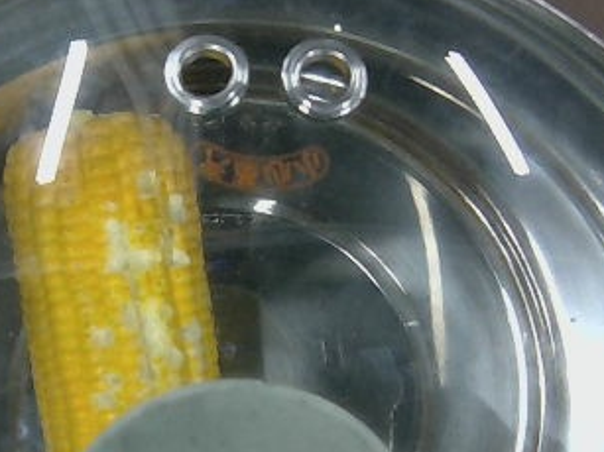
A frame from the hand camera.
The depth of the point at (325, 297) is 10.2 inches.
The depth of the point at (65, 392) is 8.8 inches.
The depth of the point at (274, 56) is 8.2 inches.
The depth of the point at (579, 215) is 8.4 inches.
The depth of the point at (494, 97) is 8.1 inches.
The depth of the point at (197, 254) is 9.2 inches.
